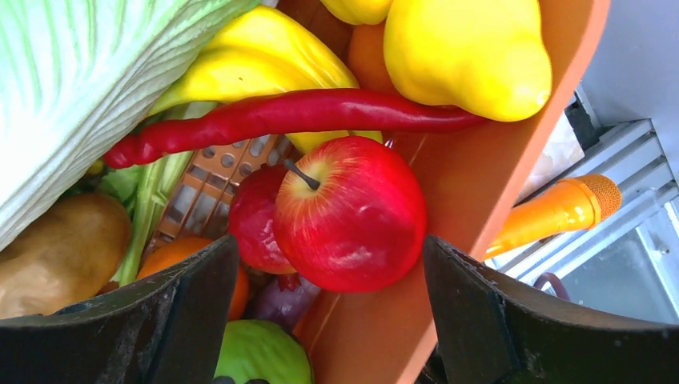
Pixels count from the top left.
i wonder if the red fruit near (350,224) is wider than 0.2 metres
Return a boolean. false
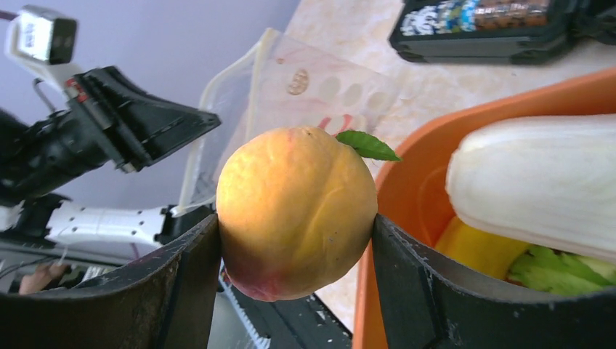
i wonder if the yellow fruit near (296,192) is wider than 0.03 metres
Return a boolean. true
